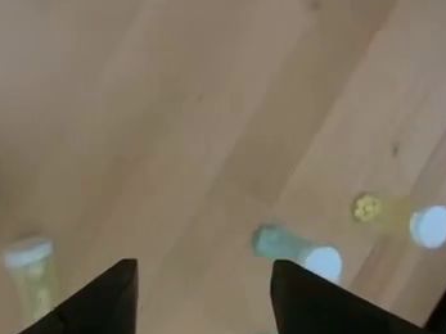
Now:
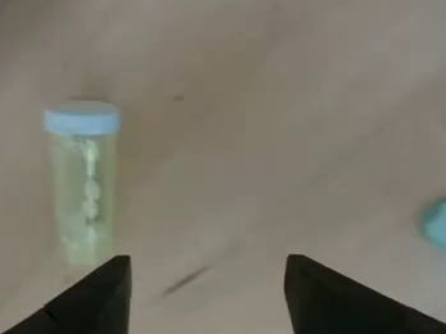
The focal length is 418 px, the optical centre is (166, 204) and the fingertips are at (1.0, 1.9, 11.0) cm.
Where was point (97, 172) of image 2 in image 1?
[44, 281]
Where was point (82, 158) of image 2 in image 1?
[36, 275]
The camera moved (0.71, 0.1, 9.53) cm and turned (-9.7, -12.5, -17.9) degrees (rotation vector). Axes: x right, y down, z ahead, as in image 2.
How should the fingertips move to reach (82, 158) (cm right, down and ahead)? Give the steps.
Match in image 1: (36, 275)
Lens distortion: small
Corrected for the turn = (36, 275) rotated by (9.7, 12.5, 17.9) degrees = (127, 176)
Shift in x = 127 - 82 = 45 px
Pixels from centre = 127 - 166 = -39 px
Depth = (focal length · move right - pixels from centre · move ahead) / shift = (418 · 0.71 - (-39) · 9.53) / 45 = (296.78 - (-371.67)) / 45 = 668.45 / 45 = 14.9 cm
Right of the camera = (x - centre x) · depth / focal length = (82 - 166) · 14.9 / 418 = -3.0 cm
Down from the camera = (y - centre y) · depth / focal length = (158 - 204) · 14.9 / 418 = -1.6 cm
Offset = (right, down, depth) - fingertips = (-3.0, -1.6, 14.9) - (1.0, 1.9, 11.0) = (-4.0, -3.5, 3.9) cm
Between the fingers? no
